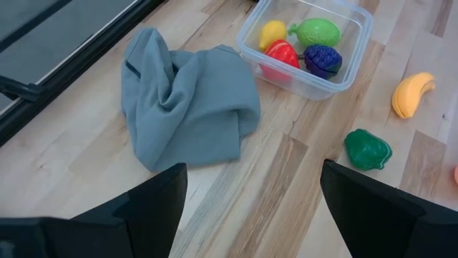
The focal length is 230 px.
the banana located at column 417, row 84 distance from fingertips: 377 mm
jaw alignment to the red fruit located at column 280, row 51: right: 61 mm / up: 50 mm
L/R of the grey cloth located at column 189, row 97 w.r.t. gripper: left
